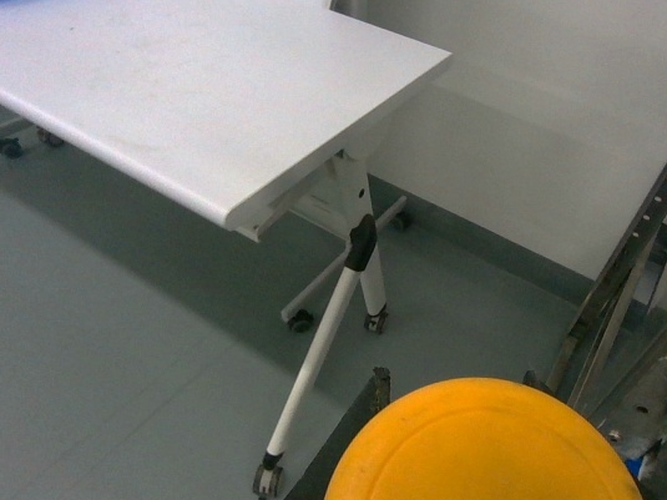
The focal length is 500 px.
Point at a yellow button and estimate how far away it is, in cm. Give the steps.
Location: (478, 473)
Endpoints: (334, 473), (627, 473)
Size in pixels = 627 - 334 = 293 px
Physical size ~ 3.9 cm
Depth = focal length * physical size / size in pixels = 500 * 3.9 / 293 = 6.7 cm
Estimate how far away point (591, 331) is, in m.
1.215
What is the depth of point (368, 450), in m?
0.066
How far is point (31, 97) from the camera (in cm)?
59.6
